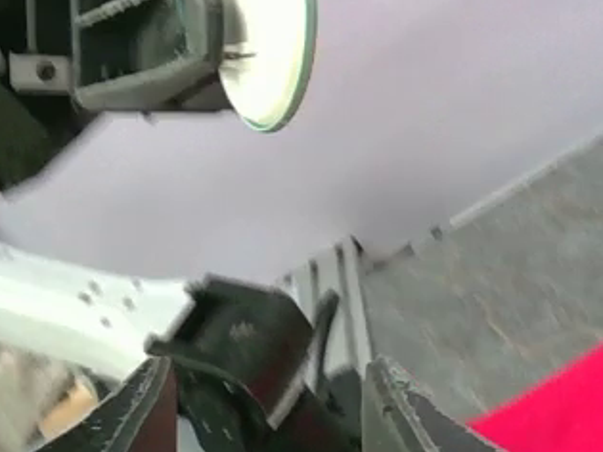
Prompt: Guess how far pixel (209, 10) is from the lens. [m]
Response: approximately 0.188 m

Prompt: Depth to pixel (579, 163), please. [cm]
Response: approximately 66.4 cm

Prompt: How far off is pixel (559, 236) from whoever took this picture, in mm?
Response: approximately 599 mm

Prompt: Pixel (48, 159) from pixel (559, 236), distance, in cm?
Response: approximately 37.5 cm

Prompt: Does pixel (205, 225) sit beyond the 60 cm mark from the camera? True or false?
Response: true

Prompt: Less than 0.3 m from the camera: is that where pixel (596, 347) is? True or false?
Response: false

